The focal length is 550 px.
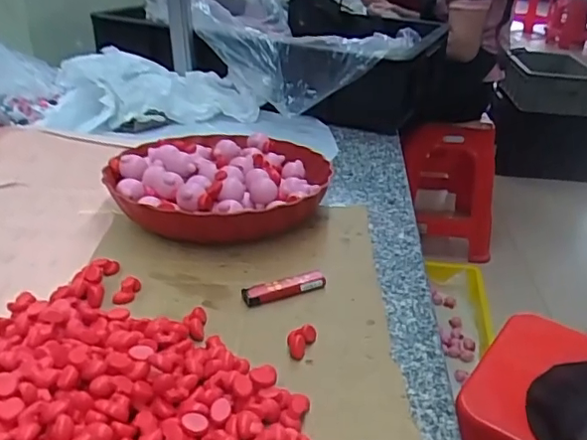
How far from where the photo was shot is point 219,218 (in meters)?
0.54

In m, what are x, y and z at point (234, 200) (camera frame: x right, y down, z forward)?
(-0.058, -0.020, 0.568)

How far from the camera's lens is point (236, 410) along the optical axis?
1.238ft

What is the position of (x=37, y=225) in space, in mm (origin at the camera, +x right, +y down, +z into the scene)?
(-271, 6, 627)

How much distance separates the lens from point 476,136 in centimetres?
200.1

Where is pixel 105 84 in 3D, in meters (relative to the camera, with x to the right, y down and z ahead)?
(-0.286, -0.208, 0.894)

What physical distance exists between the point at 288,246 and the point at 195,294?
11.5 centimetres

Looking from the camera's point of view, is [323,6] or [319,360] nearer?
[319,360]

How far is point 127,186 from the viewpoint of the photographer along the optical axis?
0.61 metres

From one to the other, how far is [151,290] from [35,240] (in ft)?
0.55

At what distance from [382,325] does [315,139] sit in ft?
1.61

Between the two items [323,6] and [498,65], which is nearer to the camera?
[323,6]

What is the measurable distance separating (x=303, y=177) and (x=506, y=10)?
1489mm

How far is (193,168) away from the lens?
618 millimetres

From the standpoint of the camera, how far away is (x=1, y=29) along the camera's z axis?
1079mm

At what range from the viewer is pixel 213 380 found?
1.272 feet

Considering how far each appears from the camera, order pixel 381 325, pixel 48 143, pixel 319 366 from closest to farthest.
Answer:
1. pixel 319 366
2. pixel 381 325
3. pixel 48 143

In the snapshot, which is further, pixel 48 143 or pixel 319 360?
pixel 48 143

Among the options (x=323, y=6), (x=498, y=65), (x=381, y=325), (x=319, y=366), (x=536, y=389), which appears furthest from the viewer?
(x=498, y=65)

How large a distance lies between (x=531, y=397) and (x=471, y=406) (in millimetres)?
81

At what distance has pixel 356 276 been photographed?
0.54m

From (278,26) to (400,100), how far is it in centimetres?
39.3

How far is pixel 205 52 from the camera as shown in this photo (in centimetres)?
94.5
